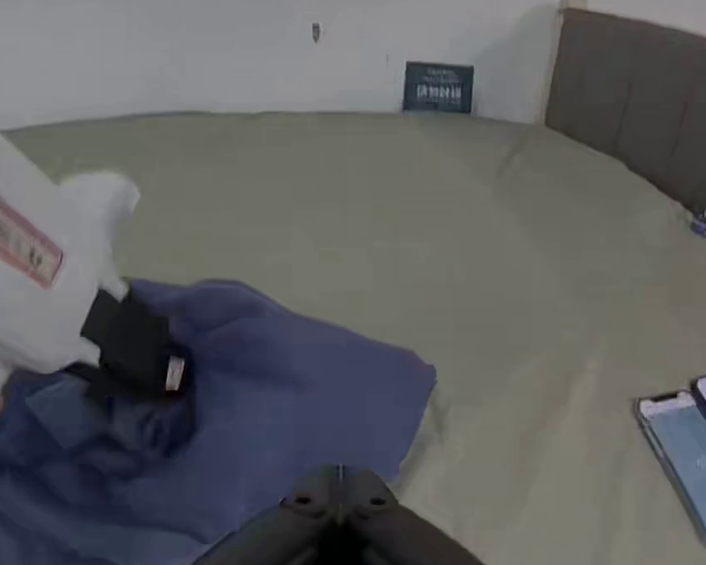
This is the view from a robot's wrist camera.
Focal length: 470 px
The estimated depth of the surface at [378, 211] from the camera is 59.9 centimetres.
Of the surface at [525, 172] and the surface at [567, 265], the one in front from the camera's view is the surface at [567, 265].
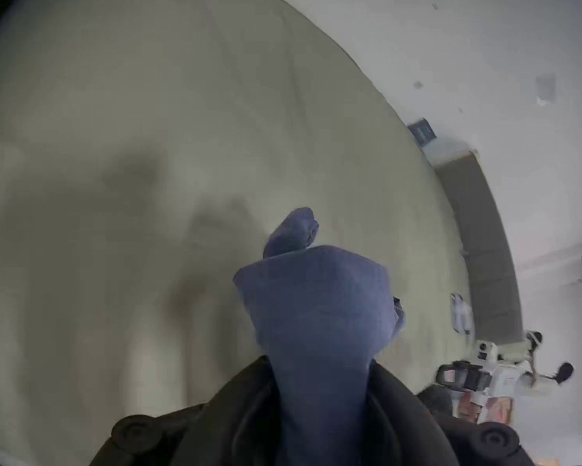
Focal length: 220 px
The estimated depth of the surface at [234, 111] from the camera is 21.9 centimetres.
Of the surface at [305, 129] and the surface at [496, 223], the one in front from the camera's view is the surface at [305, 129].
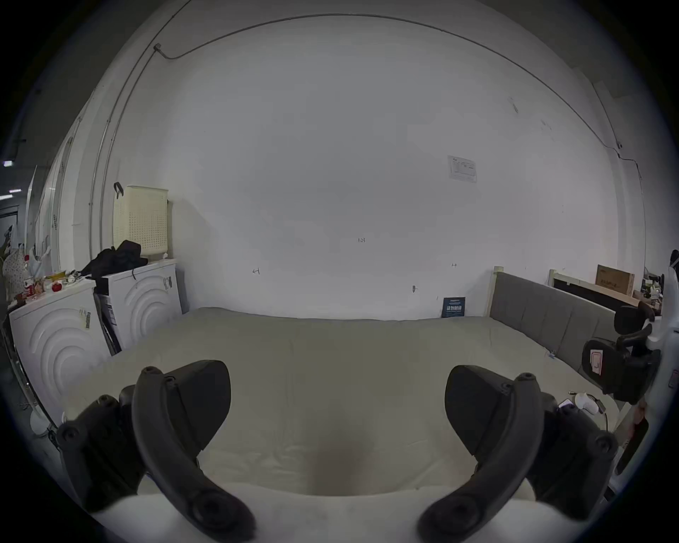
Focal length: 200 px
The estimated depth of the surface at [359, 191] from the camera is 108.3 centimetres.
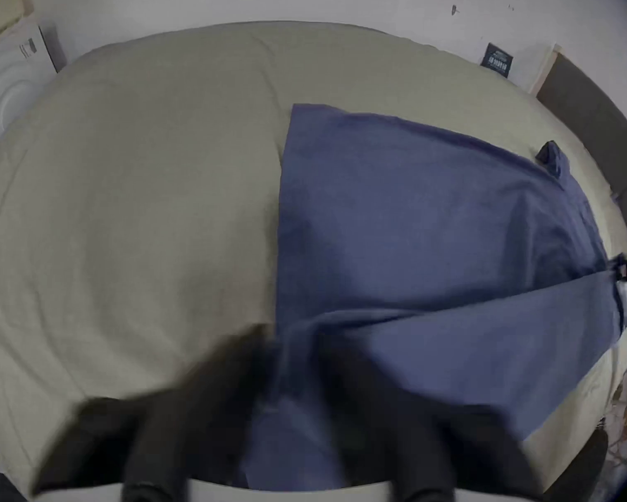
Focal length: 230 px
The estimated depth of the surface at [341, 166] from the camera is 18.8 centimetres.
